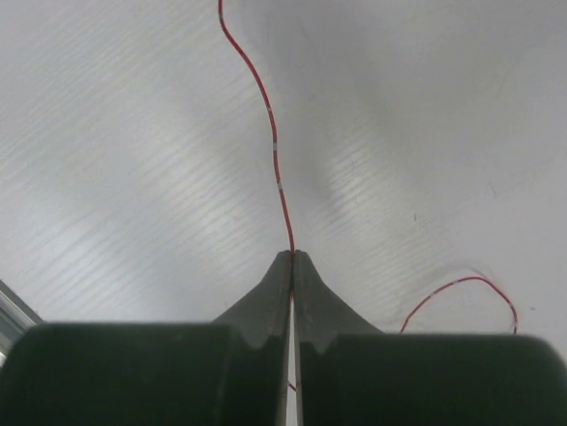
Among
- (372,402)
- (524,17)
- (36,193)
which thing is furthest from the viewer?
(36,193)

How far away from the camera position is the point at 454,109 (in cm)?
18.5

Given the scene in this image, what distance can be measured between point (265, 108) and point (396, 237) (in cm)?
9.8

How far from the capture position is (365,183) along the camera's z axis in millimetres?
198

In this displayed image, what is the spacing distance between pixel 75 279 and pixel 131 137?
93mm

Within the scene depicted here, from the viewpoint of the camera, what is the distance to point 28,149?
198 mm

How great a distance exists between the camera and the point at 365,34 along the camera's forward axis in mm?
176

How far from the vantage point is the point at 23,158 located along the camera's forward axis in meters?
0.20

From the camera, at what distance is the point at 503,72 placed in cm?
17.9

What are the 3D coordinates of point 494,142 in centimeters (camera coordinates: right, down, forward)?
(10.8, -3.6, 18.9)

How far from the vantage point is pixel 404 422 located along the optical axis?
0.03m

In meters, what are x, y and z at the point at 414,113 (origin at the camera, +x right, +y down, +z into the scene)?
(0.065, -0.049, 0.186)

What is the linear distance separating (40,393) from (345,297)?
0.659 ft

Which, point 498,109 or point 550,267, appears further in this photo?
point 550,267

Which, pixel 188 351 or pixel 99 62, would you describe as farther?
pixel 99 62

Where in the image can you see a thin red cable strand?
[274,140]

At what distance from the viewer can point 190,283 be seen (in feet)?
0.72

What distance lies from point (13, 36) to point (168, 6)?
75mm
